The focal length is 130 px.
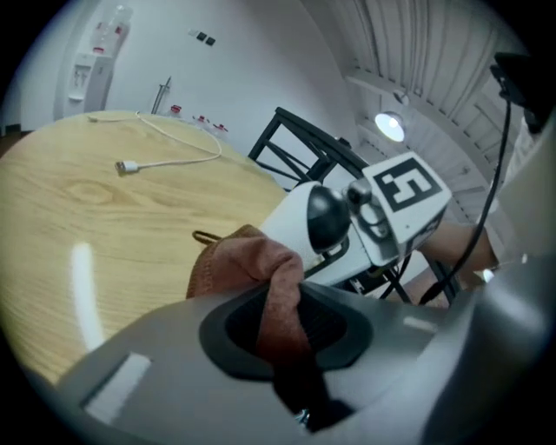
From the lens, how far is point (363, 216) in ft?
0.372

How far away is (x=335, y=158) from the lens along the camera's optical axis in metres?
0.492

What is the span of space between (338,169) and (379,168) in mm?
4137

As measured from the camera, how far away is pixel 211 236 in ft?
0.389

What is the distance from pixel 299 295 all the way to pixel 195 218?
125 millimetres

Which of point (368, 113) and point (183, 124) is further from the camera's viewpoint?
point (368, 113)

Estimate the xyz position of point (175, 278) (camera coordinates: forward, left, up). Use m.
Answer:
(0.078, 0.078, -0.047)

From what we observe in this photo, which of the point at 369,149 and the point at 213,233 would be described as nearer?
the point at 213,233

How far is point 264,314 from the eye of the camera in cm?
8.3

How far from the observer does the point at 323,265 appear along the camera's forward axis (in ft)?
0.391

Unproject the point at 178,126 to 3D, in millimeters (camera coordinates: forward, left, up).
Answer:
(247, 258, 231)

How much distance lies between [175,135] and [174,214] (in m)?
0.232

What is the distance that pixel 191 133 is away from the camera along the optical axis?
264 millimetres

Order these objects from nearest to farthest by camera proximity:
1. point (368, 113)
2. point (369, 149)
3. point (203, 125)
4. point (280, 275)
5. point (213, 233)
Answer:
point (280, 275) < point (213, 233) < point (203, 125) < point (368, 113) < point (369, 149)

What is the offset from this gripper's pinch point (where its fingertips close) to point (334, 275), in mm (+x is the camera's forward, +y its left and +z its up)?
(1, -44, -2)

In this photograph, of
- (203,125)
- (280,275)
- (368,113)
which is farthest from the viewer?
(368,113)

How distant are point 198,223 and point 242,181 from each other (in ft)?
0.503

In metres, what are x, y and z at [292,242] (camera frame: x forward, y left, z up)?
(0.103, -0.011, -0.021)

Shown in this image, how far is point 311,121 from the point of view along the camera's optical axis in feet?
6.794

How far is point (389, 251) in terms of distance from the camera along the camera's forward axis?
96mm

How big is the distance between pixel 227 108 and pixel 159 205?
183.8cm

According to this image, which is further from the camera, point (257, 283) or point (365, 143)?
point (365, 143)

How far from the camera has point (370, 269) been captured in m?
0.111

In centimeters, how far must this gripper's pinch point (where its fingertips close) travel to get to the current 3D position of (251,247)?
4.1

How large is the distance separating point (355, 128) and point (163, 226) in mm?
4183

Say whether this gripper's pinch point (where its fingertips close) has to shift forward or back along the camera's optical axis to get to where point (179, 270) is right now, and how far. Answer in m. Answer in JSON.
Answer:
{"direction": "back", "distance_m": 0.026}

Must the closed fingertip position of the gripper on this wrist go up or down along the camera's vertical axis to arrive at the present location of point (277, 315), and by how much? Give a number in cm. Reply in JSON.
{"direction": "down", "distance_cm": 1.9}
